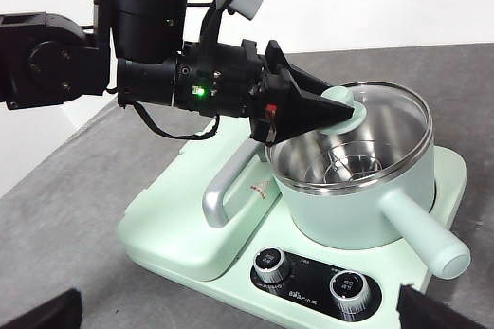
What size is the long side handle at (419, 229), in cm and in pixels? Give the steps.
True size ≈ 8.6 cm
Edge pixels: (385, 195), (462, 272)
Size in the image = √((462 - 385)² + (272 - 195)²) = 109 px
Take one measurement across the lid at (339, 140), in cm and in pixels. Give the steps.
True size ≈ 15.0 cm
Edge pixels: (271, 163), (429, 111)
Size in the image = √((429 - 271)² + (163 - 111)²) = 166 px
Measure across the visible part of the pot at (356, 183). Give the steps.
True size ≈ 13.8 cm
Edge pixels: (290, 211), (432, 171)
Size in the image = √((432 - 290)² + (211 - 171)²) = 148 px
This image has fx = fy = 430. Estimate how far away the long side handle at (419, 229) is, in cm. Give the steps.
Depth = focal length × true size / size in the image = 430 × 8.6 / 109 = 33.9 cm
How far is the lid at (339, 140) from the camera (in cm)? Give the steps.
Depth = focal length × true size / size in the image = 430 × 15.0 / 166 = 38.9 cm
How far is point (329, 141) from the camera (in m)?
0.438
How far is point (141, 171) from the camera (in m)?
0.767
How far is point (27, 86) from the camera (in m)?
0.315
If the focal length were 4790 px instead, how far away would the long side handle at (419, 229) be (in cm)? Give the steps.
Depth = focal length × true size / size in the image = 4790 × 8.6 / 109 = 377.9 cm
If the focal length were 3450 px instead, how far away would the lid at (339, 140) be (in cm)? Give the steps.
Depth = focal length × true size / size in the image = 3450 × 15.0 / 166 = 311.7 cm
